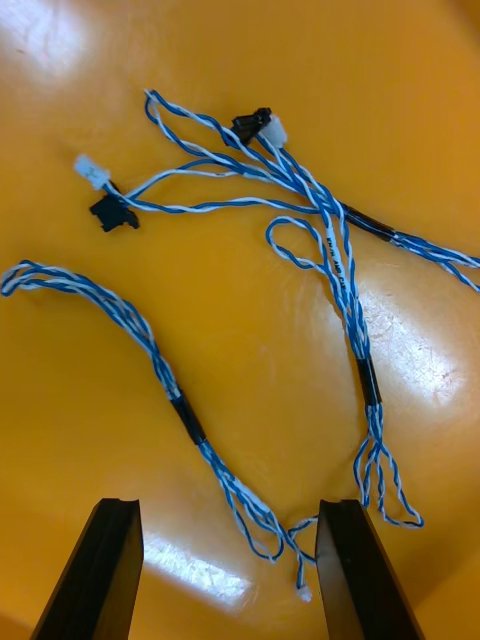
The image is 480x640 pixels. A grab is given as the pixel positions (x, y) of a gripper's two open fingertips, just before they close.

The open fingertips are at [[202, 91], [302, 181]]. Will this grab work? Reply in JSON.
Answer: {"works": false, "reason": "slips"}

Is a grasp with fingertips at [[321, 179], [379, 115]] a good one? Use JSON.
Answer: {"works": false, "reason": "misses"}

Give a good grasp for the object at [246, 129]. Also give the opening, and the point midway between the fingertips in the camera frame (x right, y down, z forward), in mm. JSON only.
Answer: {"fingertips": [[221, 234], [293, 40]], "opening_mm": 58, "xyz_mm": [7, -53, 117]}

